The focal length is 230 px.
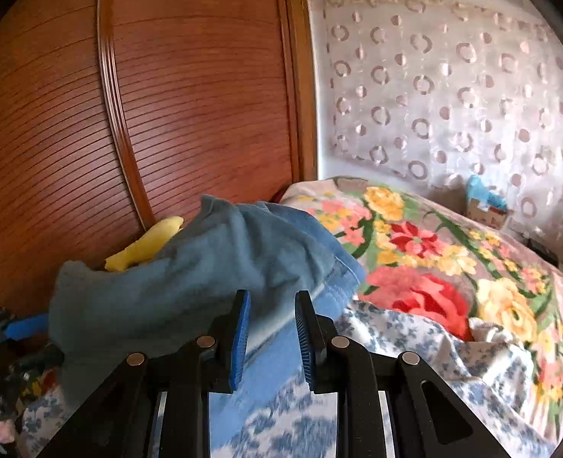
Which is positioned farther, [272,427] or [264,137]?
[264,137]

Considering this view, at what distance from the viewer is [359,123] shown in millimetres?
1610

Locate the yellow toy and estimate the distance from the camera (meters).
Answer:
(145,247), 0.447 meters

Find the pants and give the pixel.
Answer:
[198,269]

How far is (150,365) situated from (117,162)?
706 mm

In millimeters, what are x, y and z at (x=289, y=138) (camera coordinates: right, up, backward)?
(36, 413, -1032)

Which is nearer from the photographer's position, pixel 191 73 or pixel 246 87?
pixel 191 73

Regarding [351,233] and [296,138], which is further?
[296,138]

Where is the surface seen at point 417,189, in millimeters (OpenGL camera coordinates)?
(975, 291, -1499)

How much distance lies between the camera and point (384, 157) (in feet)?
5.224

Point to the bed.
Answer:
(445, 353)

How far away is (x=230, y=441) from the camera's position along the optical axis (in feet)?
0.418

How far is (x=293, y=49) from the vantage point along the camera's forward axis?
2.769 feet

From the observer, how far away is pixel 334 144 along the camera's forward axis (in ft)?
6.105

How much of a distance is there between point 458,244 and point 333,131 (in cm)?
142.3

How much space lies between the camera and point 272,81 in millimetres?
829

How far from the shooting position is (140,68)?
478mm

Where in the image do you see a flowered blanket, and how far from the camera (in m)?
[426,254], 0.652 m

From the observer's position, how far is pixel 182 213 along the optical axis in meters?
0.785

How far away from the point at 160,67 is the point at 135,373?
30.32 inches

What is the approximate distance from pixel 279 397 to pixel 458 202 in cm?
167.9
